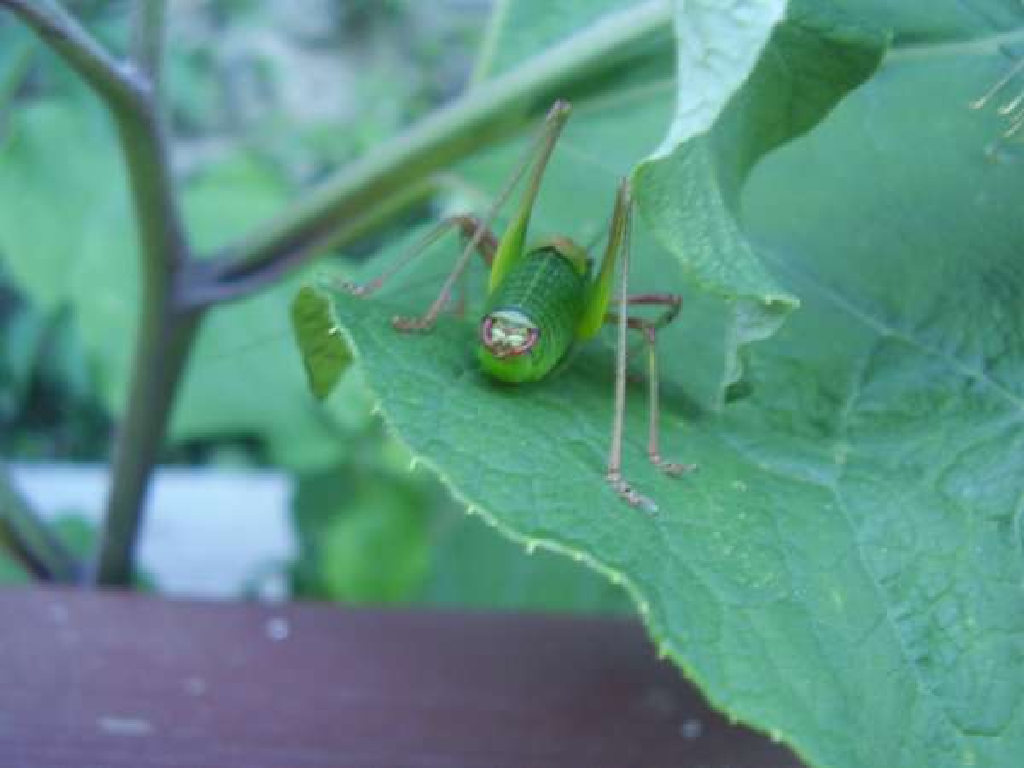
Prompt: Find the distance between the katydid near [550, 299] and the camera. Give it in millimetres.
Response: Around 136 millimeters

